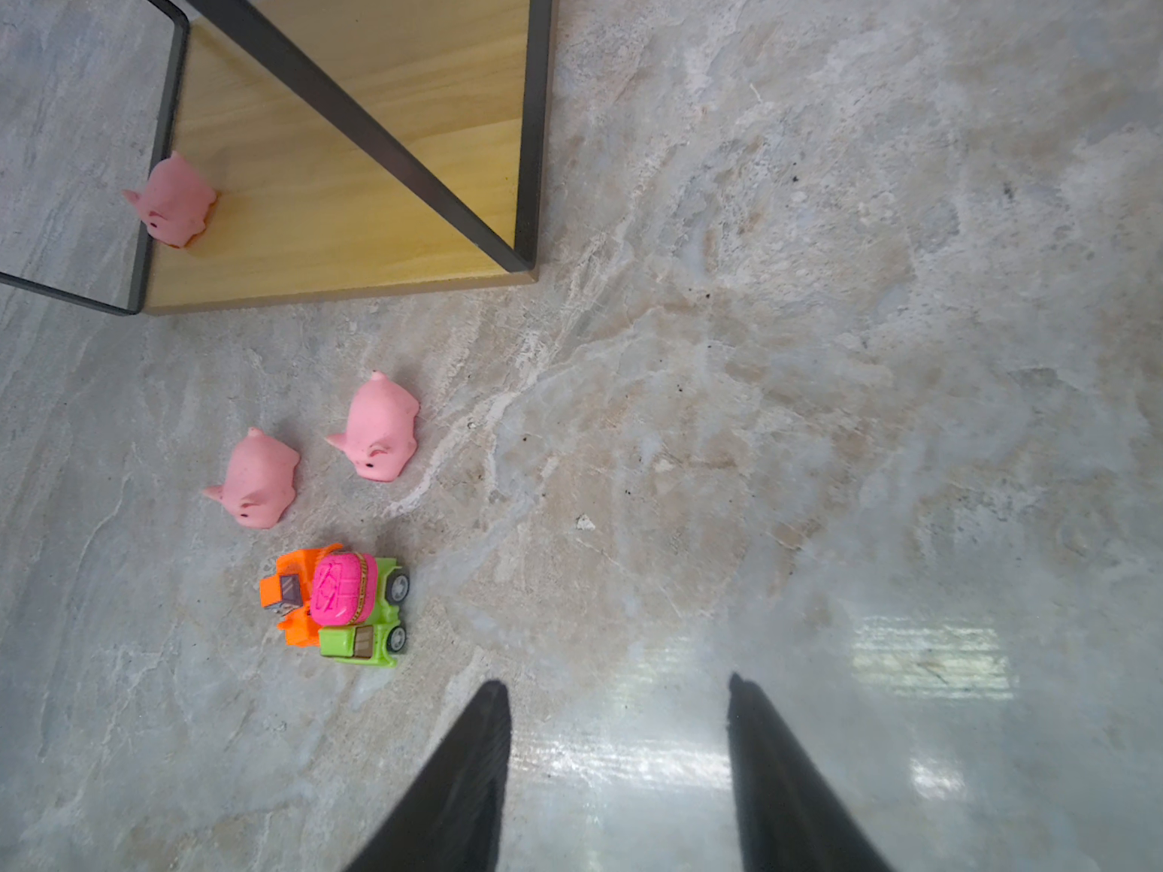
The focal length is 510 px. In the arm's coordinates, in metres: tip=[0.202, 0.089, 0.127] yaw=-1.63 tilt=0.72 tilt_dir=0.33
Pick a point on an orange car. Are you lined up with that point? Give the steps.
Orange car: at (288, 585)
Going straight down, the gripper lands at: (707, 609)
Offset right in the picture ≈ -0.191 m
Offset up in the picture ≈ 0.006 m
Picture right, in the arm's axes = (cos(yaw), sin(yaw)) = (cos(-1.63), sin(-1.63)) = (-0.059, -0.998)
Picture up, in the arm's axes = (-sin(yaw), cos(yaw)) = (0.998, -0.059)
Move = offset right × picture right + offset up × picture up = -0.191 × (-0.059, -0.998) + 0.006 × (0.998, -0.059) = (0.017, 0.190) m
New position = tip + move = (0.202, 0.089) + (0.017, 0.190) = (0.219, 0.279) m
Length of the move = √(0.017² + 0.190²) = 0.191 m
Lined up (within 0.02 m)? 0.191 ≥ 0.02, so no
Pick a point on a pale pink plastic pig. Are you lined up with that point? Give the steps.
Pale pink plastic pig: at (172, 206)
Going straight down, the gripper lands at: (707, 609)
Offset right in the picture ≈ -0.304 m
Offset up in the picture ≈ 0.205 m
Picture right, in the arm's axes = (cos(yaw), sin(yaw)) = (cos(-1.63), sin(-1.63)) = (-0.059, -0.998)
Picture up, in the arm's axes = (-sin(yaw), cos(yaw)) = (0.998, -0.059)
Move = offset right × picture right + offset up × picture up = -0.304 × (-0.059, -0.998) + 0.205 × (0.998, -0.059) = (0.223, 0.291) m
New position = tip + move = (0.202, 0.089) + (0.223, 0.291) = (0.425, 0.380) m
Length of the move = √(0.223² + 0.291²) = 0.367 m
Lined up (within 0.02 m)? 0.367 ≥ 0.02, so no
